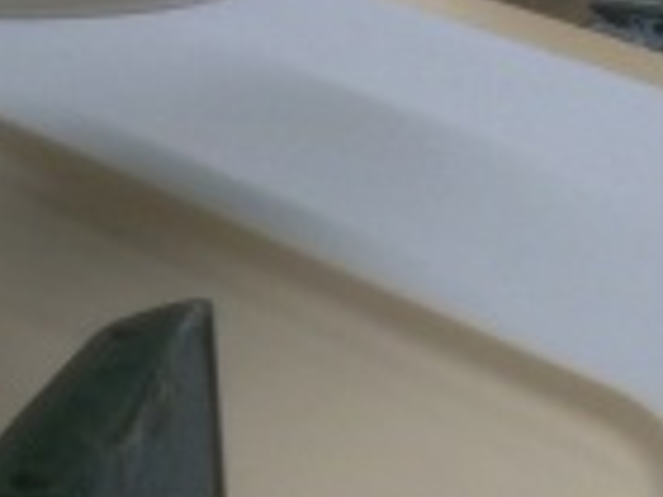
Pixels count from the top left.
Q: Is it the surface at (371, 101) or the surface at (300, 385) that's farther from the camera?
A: The surface at (371, 101)
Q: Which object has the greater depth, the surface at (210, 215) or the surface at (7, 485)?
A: The surface at (210, 215)
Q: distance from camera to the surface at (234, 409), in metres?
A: 0.274 m
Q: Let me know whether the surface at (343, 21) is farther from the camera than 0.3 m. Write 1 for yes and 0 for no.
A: 1
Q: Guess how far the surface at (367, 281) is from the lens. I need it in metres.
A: 0.309 m
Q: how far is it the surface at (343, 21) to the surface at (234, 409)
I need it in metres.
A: 0.276 m
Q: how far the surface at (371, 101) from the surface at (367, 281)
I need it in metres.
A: 0.145 m
